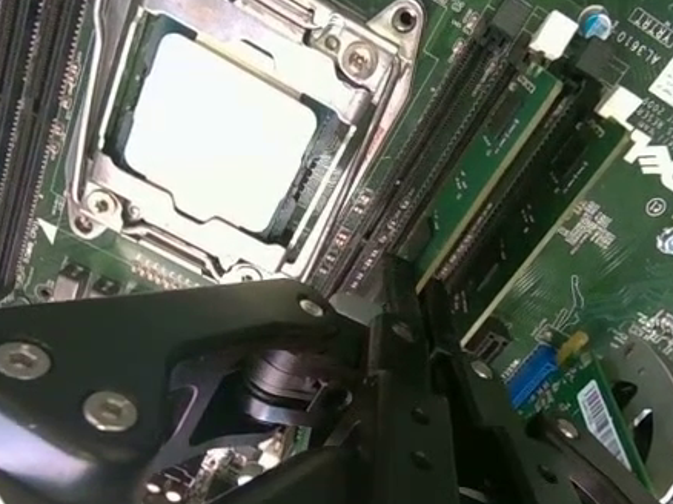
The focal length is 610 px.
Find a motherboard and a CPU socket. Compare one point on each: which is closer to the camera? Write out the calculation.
Motherboard: pixel (604, 146), depth ≈ 13.0 cm
CPU socket: pixel (249, 100), depth ≈ 15.2 cm
Compare the depths: 13.0 < 15.2
Closer: motherboard
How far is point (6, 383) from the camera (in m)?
0.070
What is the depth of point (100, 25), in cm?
15.0
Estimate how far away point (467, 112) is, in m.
0.153
